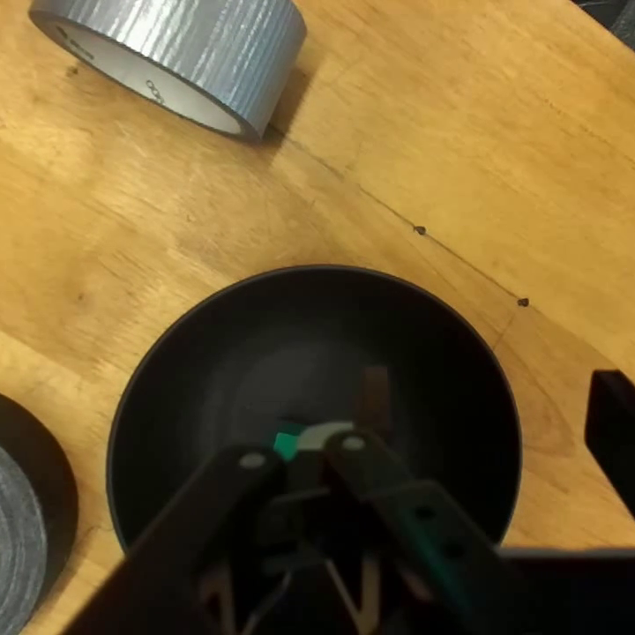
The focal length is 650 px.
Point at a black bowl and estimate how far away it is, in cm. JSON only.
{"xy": [253, 369], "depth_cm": 31.5}
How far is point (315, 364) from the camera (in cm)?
32.4
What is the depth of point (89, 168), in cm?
30.6
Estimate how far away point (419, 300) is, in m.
0.272
